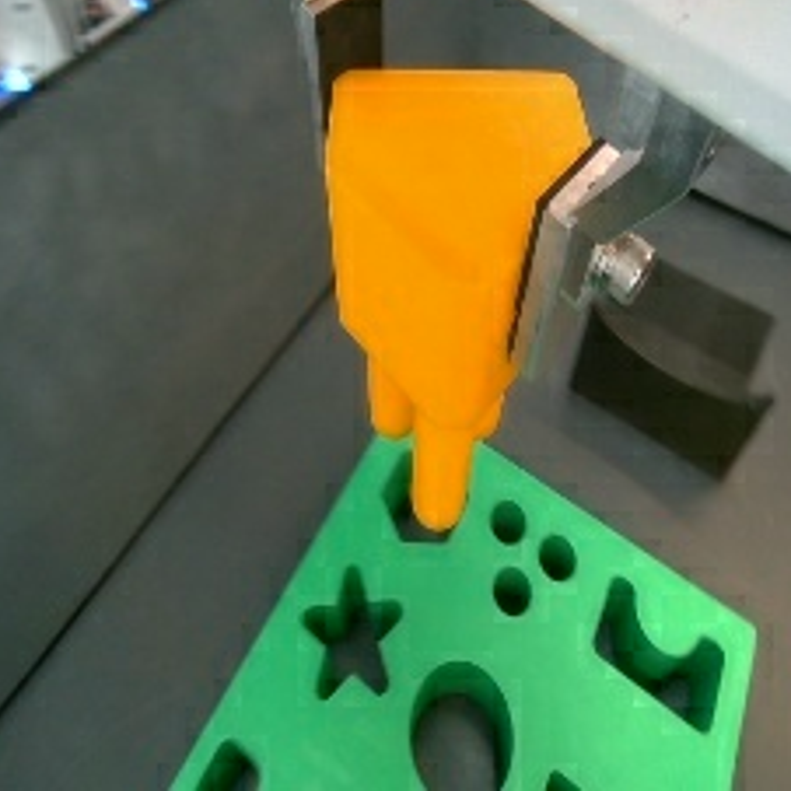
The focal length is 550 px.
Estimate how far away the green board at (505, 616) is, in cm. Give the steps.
Actual span ≈ 25.9 cm
Edge pixels: (271, 616), (740, 616)
Span in the image = 740 − 271 = 469 px
Depth = focal length × actual span / span in the image = 550 × 25.9 / 469 = 30.4 cm
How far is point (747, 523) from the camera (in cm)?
37.5
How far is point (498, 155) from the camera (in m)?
0.13
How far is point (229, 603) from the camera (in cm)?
36.0
